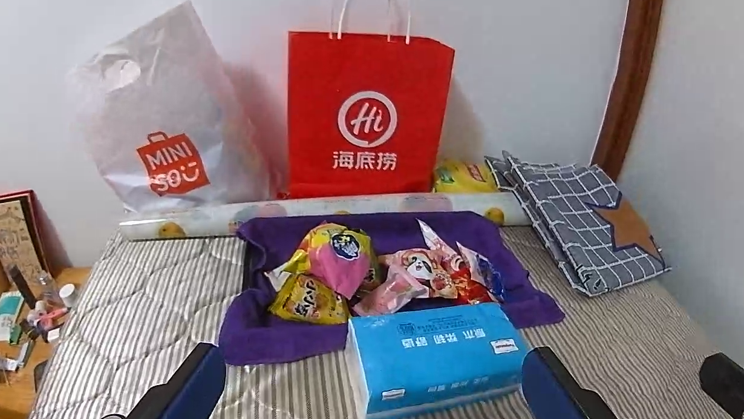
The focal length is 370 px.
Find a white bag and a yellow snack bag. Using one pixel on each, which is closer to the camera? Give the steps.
White bag: at (166, 128), depth ≈ 41.5 cm
Yellow snack bag: at (304, 300), depth ≈ 36.2 cm
Comparison: 36.2 < 41.5
Closer: yellow snack bag
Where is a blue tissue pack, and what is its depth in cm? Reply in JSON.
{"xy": [438, 357], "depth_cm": 30.1}
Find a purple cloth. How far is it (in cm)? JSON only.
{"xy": [253, 335], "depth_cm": 33.2}
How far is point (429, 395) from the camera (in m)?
0.288
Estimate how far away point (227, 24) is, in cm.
47.7
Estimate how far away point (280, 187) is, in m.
0.620
